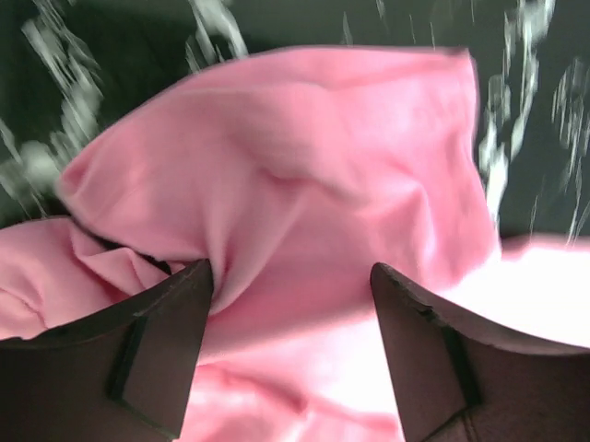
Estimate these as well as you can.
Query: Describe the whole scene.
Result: Pink fabric is bunched and folded across much of the view, over a dark surface marked with whitish streaks. Two dark gripper fingers reach in from the lower left and lower right corners. The image is slightly blurry, and the fabric looks very bright towards the lower right.
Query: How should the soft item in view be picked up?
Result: Pinch a raised fold gently.
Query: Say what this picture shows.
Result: A crumpled piece of pink fabric lies on a dark surface with pale streaks, with two dark gripper fingers at the bottom of the view.
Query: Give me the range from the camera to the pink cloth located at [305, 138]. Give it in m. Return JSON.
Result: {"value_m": 0.131}
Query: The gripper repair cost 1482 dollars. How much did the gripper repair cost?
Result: The gripper repair cost 1482 dollars.
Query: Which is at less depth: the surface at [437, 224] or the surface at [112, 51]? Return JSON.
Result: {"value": "surface at [112, 51]"}
